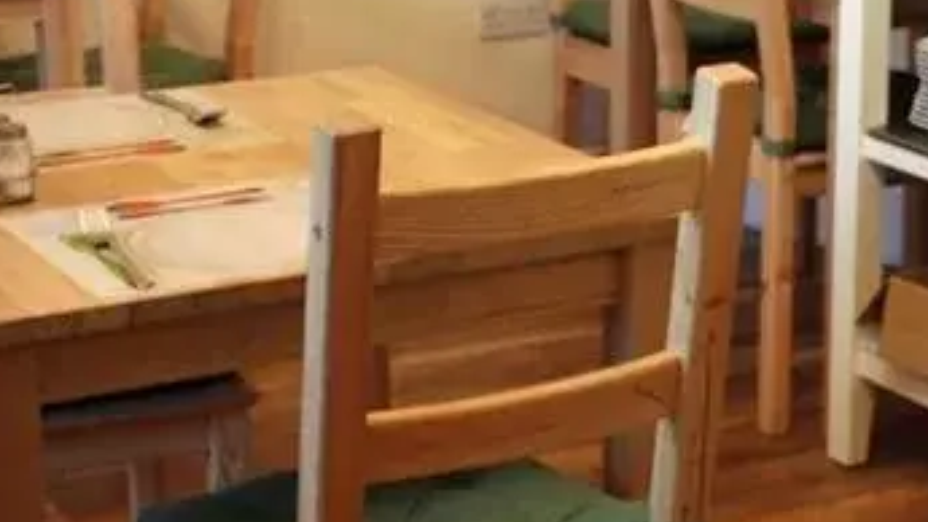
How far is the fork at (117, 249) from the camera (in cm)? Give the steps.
Edges: (88, 207), (141, 291)
Actual size ~ 8.6 cm
Apparent size = sqrt((141 - 88)**2 + (291 - 207)**2) = 99 px
Focal length ~ 2580 px
Distance = focal length * actual size / apparent size = 2580 * 8.6 / 99 = 224.1 cm
